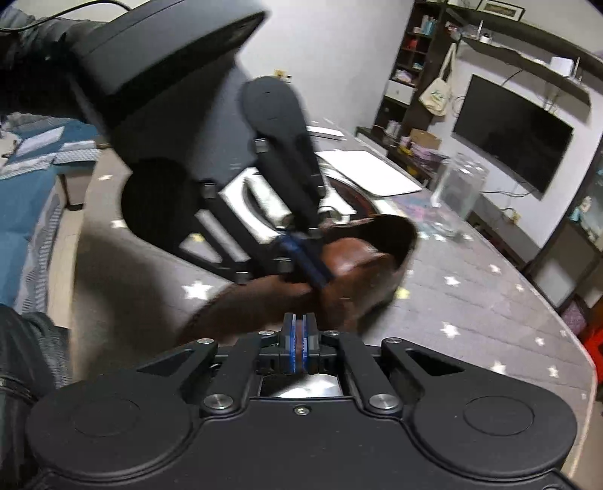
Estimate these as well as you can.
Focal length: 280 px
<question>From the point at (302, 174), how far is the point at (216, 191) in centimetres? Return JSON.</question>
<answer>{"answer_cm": 5.2}</answer>
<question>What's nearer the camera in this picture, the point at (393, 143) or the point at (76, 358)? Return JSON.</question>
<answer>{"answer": "point at (76, 358)"}</answer>
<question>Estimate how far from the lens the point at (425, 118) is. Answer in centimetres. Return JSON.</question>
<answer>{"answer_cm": 223.3}</answer>
